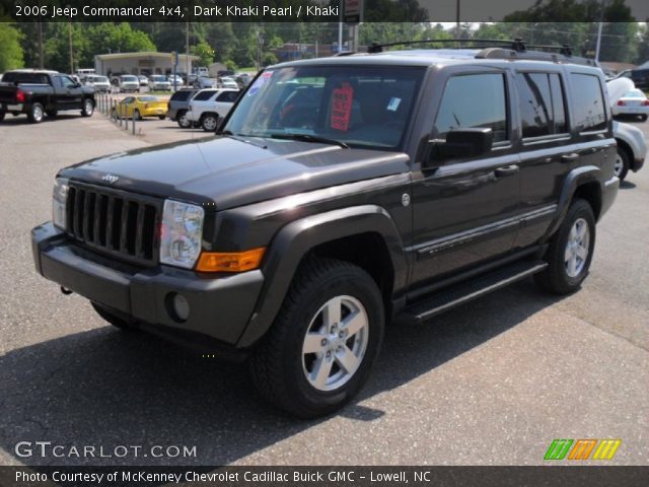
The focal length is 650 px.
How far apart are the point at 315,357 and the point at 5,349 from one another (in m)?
2.11

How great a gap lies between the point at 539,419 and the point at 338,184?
5.47ft

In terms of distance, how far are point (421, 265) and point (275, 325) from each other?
1107 millimetres

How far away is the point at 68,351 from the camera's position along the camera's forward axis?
416 cm

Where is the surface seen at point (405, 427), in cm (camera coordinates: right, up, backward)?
(42, -95, -338)

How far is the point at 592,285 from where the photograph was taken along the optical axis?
5.98 m

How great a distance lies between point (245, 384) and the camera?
3.81 m

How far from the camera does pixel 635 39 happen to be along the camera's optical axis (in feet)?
232

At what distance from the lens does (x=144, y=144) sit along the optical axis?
1750cm

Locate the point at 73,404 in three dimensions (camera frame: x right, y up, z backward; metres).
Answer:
(-1.34, -0.86, -3.48)

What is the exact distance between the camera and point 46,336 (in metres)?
4.39

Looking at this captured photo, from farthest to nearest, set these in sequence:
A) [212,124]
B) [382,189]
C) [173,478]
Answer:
[212,124]
[382,189]
[173,478]

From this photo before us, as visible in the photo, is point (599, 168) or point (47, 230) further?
point (599, 168)

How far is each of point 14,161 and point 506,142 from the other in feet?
39.7

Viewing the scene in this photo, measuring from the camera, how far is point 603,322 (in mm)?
5020

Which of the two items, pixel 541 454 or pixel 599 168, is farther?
pixel 599 168

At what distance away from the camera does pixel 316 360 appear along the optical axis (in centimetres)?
341

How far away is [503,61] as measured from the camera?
4.65 metres

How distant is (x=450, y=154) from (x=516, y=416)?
4.97ft

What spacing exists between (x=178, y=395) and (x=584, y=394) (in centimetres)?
235

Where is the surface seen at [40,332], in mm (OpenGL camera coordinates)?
(-1944, -606, -4449)

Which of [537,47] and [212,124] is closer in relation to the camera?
[537,47]

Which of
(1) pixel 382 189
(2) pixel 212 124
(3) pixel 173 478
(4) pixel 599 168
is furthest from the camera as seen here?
(2) pixel 212 124
